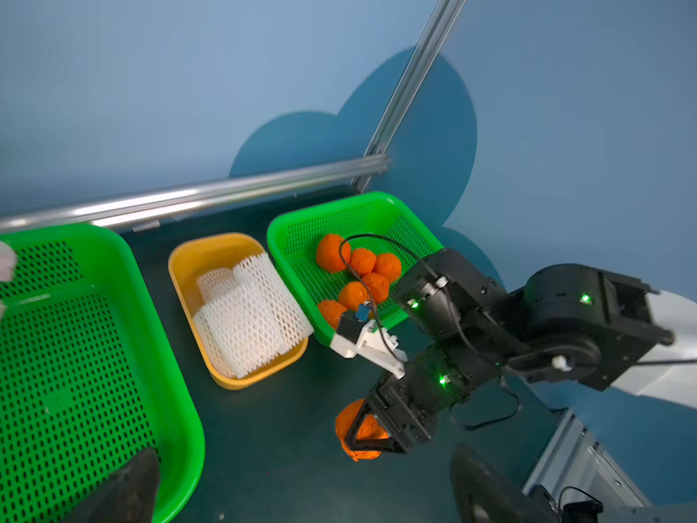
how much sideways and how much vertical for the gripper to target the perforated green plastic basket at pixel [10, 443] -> 13.2 in to the left and 8.6 in down to line up with the perforated green plastic basket at pixel [10, 443].
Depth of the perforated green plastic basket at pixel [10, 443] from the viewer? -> It's roughly 13.0 in from the lens.
